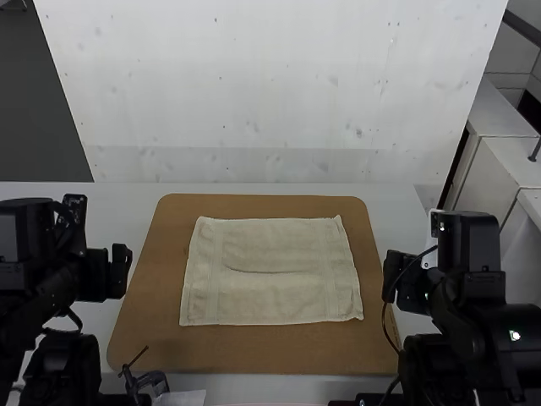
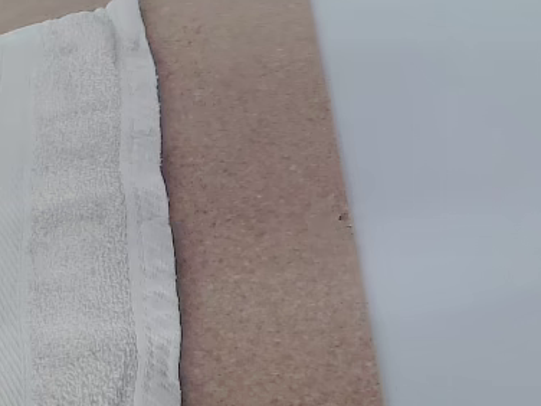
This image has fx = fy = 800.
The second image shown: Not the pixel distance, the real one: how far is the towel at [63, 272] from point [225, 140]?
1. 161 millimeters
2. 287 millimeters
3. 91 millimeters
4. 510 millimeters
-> 3. 91 millimeters
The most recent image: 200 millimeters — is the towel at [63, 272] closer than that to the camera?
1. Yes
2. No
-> 2. No
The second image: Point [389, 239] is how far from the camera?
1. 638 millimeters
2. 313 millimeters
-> 2. 313 millimeters
